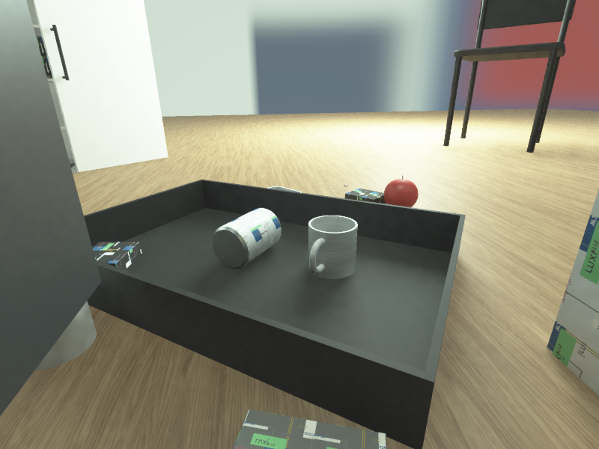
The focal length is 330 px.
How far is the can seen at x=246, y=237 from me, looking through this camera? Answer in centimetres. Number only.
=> 52
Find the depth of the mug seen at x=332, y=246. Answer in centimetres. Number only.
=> 50
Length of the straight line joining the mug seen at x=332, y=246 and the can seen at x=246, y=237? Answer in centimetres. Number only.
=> 14
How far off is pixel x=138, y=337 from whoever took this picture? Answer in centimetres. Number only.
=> 40
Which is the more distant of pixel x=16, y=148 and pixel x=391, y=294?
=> pixel x=391, y=294
